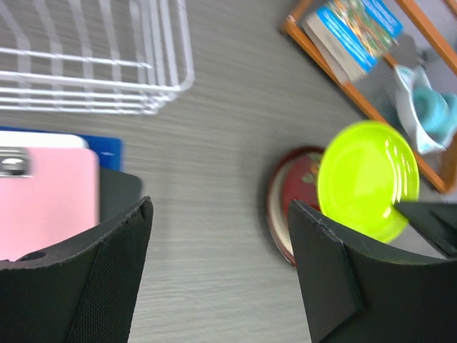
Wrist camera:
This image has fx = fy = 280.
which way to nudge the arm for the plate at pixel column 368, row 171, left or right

From what I can see, right.

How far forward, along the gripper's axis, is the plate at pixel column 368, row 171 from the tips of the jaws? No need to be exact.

Roughly 14 centimetres.

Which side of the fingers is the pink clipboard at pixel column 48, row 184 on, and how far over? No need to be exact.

Should be 18 centimetres to the left.

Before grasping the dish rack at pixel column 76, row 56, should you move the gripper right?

no

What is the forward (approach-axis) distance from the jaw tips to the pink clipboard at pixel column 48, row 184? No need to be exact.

The pink clipboard at pixel column 48, row 184: 9 centimetres.

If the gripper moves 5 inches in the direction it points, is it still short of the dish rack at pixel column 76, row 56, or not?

yes

